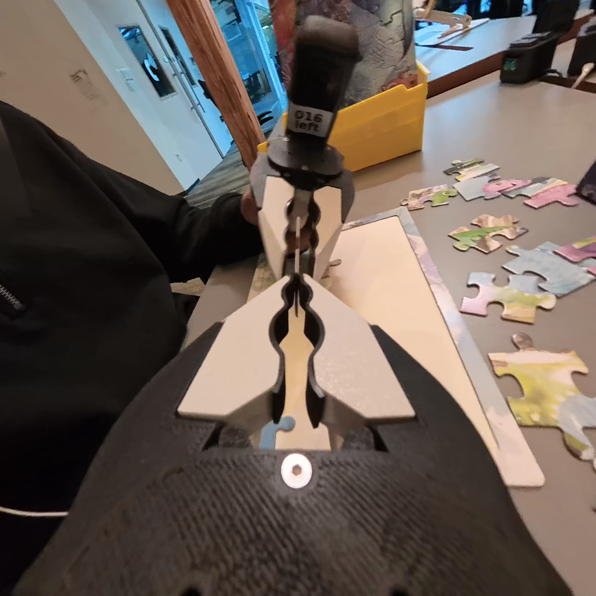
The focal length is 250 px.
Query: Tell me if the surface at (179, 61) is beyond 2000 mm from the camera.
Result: yes
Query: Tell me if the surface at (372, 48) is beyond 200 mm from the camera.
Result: yes
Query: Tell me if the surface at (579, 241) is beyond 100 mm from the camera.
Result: yes
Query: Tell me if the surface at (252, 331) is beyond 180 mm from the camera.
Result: no
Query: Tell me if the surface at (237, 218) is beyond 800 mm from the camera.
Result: no
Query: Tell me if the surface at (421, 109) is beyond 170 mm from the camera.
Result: yes
